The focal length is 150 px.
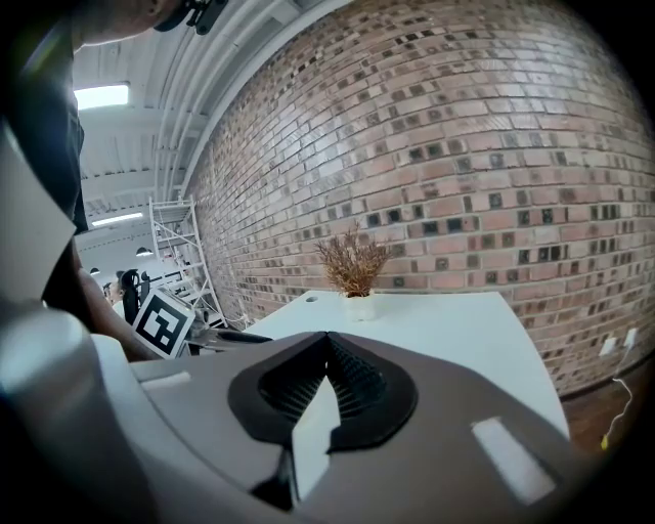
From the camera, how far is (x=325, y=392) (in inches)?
9.42

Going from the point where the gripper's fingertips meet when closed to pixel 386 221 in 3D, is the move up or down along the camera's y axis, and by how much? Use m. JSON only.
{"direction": "up", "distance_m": 0.184}

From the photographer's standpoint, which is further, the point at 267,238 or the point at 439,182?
the point at 267,238

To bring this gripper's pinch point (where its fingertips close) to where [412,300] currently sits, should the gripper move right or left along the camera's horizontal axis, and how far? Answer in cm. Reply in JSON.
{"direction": "right", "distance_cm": 29.1}

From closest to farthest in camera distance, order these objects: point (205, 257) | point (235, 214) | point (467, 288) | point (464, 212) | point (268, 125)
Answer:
point (464, 212) < point (467, 288) < point (268, 125) < point (235, 214) < point (205, 257)

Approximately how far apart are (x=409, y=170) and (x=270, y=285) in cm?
98.5

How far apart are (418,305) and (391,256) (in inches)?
7.56

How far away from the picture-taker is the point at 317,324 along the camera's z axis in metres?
0.47

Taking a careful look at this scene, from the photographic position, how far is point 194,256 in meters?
2.16

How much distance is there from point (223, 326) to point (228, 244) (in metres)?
1.50

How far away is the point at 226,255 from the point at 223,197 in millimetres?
541

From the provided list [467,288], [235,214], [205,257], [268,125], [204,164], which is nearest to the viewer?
[467,288]

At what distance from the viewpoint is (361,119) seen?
45.2cm

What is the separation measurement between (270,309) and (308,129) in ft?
3.75

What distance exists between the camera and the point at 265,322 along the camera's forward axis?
540 mm

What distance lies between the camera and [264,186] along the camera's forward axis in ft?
2.66

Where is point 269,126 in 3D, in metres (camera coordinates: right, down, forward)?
(-0.336, -0.751, 0.685)

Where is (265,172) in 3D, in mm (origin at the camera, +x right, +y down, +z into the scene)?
(-361, -493, 779)

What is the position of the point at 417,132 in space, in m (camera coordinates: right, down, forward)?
(0.283, -0.408, 0.376)

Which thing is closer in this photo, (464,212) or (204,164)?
(464,212)

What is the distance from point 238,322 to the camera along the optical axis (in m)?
1.61

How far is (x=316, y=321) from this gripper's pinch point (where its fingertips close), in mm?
421

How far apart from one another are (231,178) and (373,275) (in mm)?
1241

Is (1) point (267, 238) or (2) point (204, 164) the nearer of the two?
(1) point (267, 238)

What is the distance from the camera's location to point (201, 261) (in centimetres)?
184.1

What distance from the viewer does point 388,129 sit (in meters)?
0.42

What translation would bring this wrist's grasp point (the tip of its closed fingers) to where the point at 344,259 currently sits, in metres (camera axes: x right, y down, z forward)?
(0.048, -0.052, 0.302)
